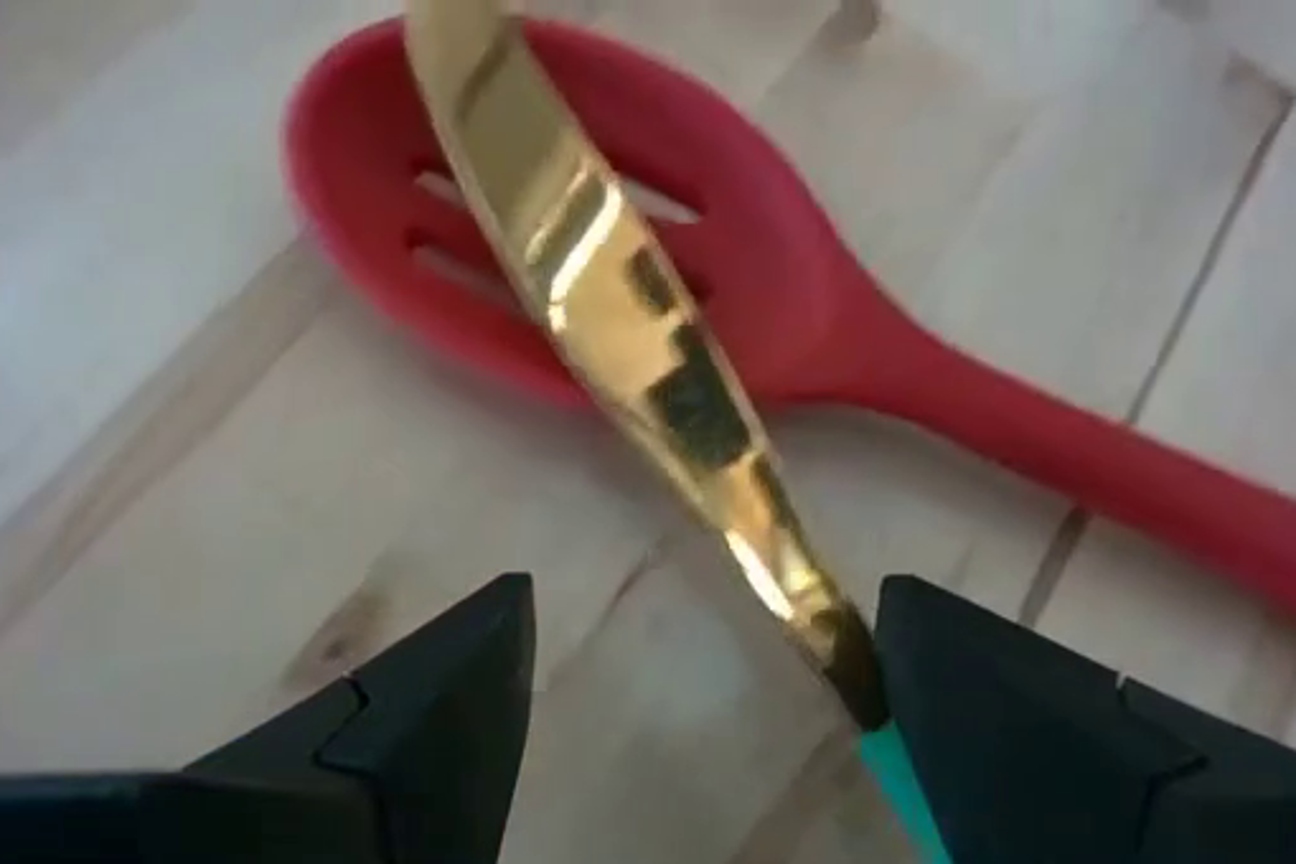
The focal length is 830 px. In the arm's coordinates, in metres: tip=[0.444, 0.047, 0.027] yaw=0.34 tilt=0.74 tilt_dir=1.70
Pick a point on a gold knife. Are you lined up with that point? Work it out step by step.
Gold knife: pixel (628, 303)
Spot straight below the gripper: (690, 624)
Offset right in the image: about -0.013 m
Offset up in the image: about 0.039 m
Image right, in the arm's axes = (cos(yaw), sin(yaw)) = (cos(0.34), sin(0.34)) = (0.943, 0.333)
Image up, in the arm's axes = (-sin(yaw), cos(yaw)) = (-0.333, 0.943)
Move = offset right * image right + offset up * image up = -0.013 * (0.943, 0.333) + 0.039 * (-0.333, 0.943) = (-0.025, 0.032) m
Goal = tip + move = (0.444, 0.047) + (-0.025, 0.032) = (0.419, 0.079) m
Distance to move = sqrt((-0.025)^2 + 0.032^2) = 0.041 m
Lined up (within 0.02 m)? 0.041 >= 0.02, so no
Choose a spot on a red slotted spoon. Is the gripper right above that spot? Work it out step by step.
Red slotted spoon: pixel (961, 405)
Spot straight below the gripper: (690, 624)
Offset right in the image: about 0.038 m
Offset up in the image: about 0.030 m
Image right, in the arm's axes = (cos(yaw), sin(yaw)) = (cos(0.34), sin(0.34)) = (0.943, 0.333)
Image up, in the arm's axes = (-sin(yaw), cos(yaw)) = (-0.333, 0.943)
Move = offset right * image right + offset up * image up = 0.038 * (0.943, 0.333) + 0.030 * (-0.333, 0.943) = (0.026, 0.041) m
Goal = tip + move = (0.444, 0.047) + (0.026, 0.041) = (0.470, 0.088) m
Distance to move = sqrt(0.026^2 + 0.041^2) = 0.049 m
Lined up (within 0.02 m)? 0.049 >= 0.02, so no
